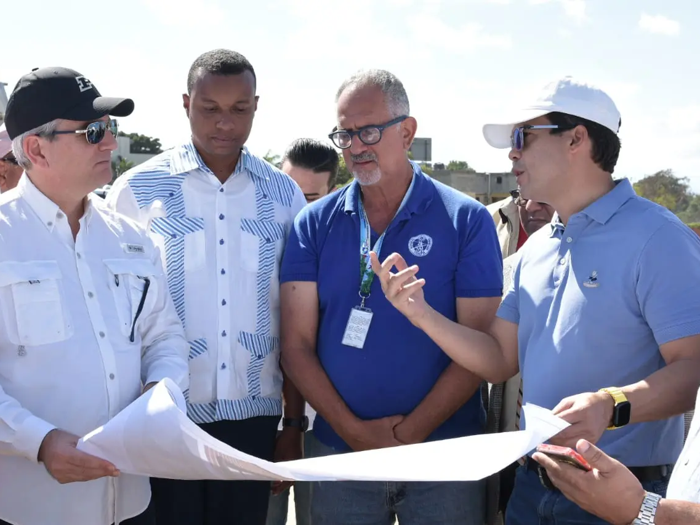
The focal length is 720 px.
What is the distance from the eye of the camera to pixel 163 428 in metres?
2.16

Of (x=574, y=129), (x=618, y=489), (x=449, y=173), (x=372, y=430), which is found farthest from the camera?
(x=449, y=173)

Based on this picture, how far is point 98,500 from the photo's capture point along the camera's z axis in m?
2.66

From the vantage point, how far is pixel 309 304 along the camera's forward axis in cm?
339

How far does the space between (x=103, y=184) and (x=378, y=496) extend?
1792mm

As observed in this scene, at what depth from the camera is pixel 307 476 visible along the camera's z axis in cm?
209

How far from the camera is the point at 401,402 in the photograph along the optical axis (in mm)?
3222

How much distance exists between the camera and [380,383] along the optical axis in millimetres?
3214

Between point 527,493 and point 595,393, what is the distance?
666 mm

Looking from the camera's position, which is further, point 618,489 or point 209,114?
point 209,114

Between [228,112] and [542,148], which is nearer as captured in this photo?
[542,148]

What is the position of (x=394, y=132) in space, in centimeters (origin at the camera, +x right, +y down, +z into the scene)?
(21, -60, 334)

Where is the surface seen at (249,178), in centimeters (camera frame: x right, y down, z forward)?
(-50, -42, 361)

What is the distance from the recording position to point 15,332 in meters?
2.52

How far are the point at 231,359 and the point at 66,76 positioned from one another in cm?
142

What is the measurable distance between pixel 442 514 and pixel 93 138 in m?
2.14

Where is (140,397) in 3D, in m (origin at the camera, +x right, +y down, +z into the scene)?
(-0.67, 0.43, 2.30)

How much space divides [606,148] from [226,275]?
174 cm

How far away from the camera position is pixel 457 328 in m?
3.00

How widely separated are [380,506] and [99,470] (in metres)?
1.33

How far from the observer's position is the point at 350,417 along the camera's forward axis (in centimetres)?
320

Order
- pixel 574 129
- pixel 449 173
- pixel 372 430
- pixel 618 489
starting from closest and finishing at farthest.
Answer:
pixel 618 489
pixel 574 129
pixel 372 430
pixel 449 173

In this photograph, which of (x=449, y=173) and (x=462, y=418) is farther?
(x=449, y=173)
